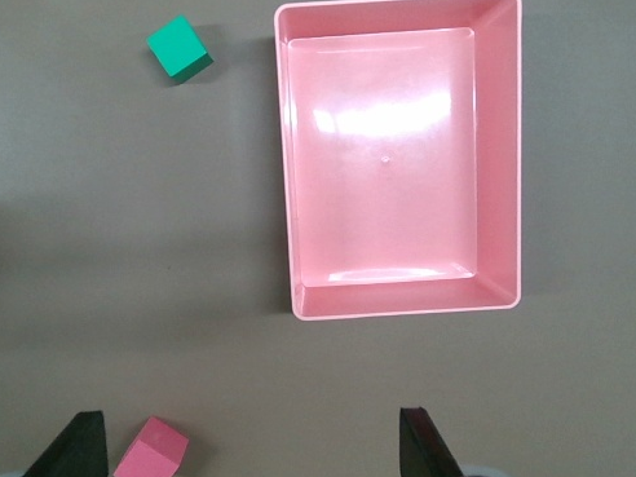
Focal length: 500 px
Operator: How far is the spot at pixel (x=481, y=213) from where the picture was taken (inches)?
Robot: 24.0 in
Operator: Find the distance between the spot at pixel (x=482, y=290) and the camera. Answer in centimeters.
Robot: 58.9 cm
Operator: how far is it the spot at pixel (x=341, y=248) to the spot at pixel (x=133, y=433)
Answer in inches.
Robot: 14.6 in
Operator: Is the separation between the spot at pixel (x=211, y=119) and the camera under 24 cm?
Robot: no
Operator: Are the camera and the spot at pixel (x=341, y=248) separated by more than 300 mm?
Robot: yes
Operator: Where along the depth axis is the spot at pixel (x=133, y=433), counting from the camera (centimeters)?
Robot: 65.3 cm
